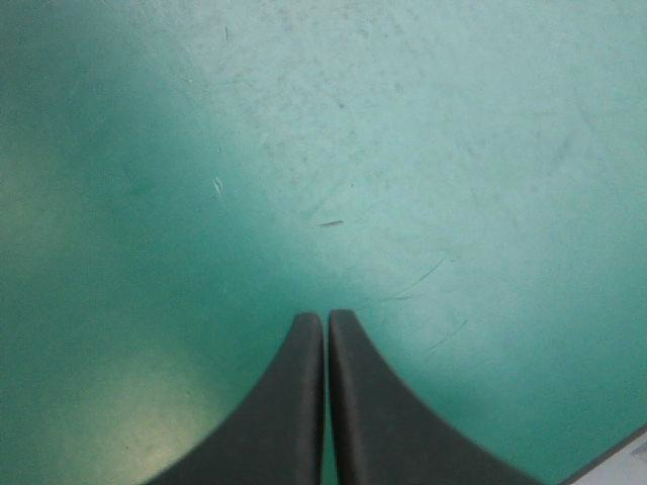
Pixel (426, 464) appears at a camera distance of 2.4 inches.
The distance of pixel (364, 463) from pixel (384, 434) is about 0.3 inches.
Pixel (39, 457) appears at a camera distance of 7.2 inches.
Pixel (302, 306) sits 7.4 inches from the camera.
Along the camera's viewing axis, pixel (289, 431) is 2.8 inches out.
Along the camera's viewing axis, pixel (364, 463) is 2.4 inches out.
